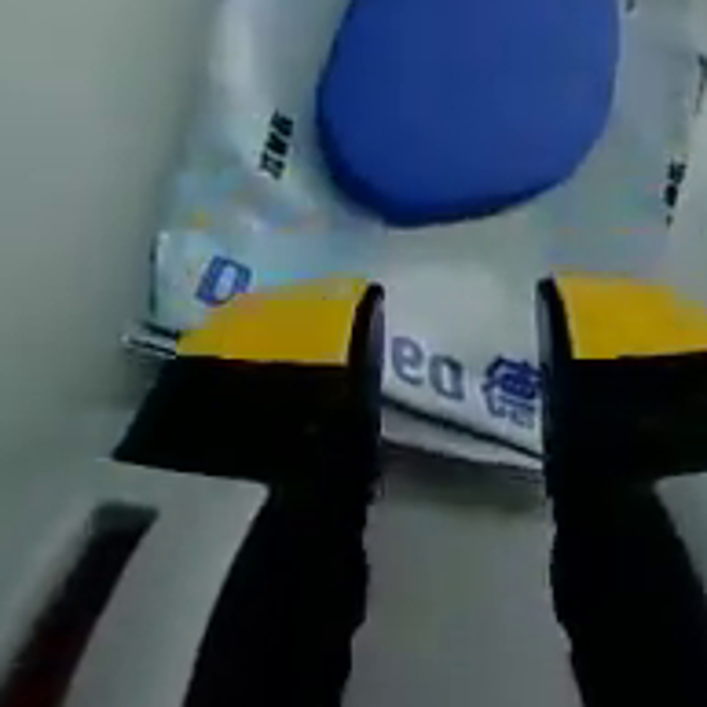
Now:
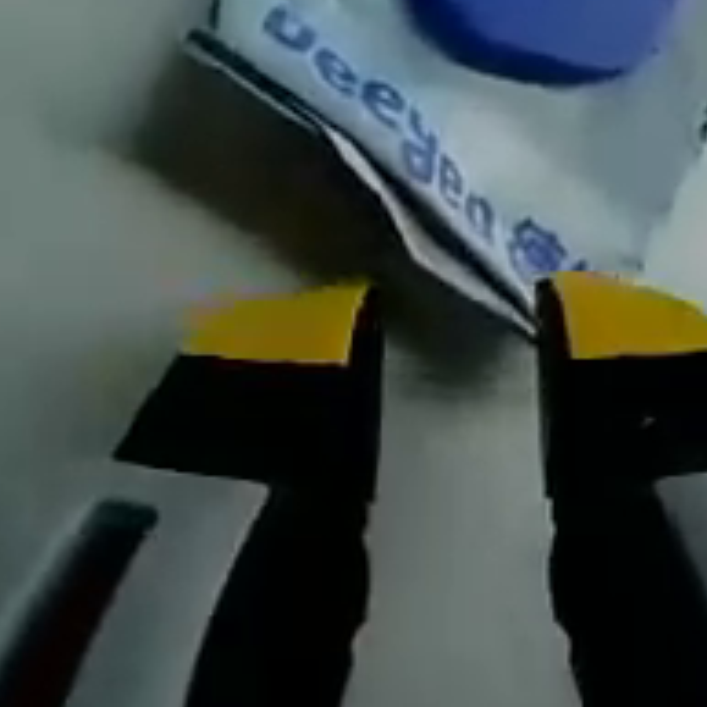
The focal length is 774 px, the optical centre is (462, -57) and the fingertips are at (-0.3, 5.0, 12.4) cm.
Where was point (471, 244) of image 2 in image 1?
[441, 410]
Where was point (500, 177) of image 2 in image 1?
[460, 327]
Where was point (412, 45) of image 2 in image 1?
[349, 235]
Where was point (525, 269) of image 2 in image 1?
[502, 402]
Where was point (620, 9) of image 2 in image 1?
[555, 104]
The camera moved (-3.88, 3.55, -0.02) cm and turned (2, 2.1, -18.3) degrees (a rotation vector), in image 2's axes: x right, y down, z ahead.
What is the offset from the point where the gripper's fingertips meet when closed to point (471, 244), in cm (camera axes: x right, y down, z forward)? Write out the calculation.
In image 1: (441, 410)
Lens distortion: too large to triangulate
Depth ~ 12.4 cm
Right of the camera ~ 0.2 cm
Down from the camera ~ 5.1 cm
From the fingertips = (right, down, depth) - fingertips = (0.2, 5.1, 12.4) - (-0.3, 5.0, 12.4) = (0.5, 0.1, 0.0) cm
Would closing now pinch that exact spot? yes
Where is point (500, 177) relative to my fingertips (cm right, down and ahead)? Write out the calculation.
In image 1: (460, 327)
Lens distortion: large, but it mostly cancels out here
Without the rotation = (460, 327) rotated by (-2, -2.1, 18.3) degrees = (304, 337)
Shift in x = 304 - 500 = -196 px
Pixels from centre = 304 - 462 = -158 px
Depth = (focal length * move right - pixels from centre * move ahead) / shift = (774 * (-3.88) - (-158) * (-0.02)) / (-196) = (-3003.12 - 3.16) / (-196) = -3006.28 / (-196) = 15.3 cm
Right of the camera ~ 0.8 cm
Down from the camera ~ 4.8 cm
From the fingertips = (right, down, depth) - fingertips = (0.8, 4.8, 15.3) - (-0.3, 5.0, 12.4) = (1.1, -0.2, 2.9) cm
Would closing now pinch that exact spot? no
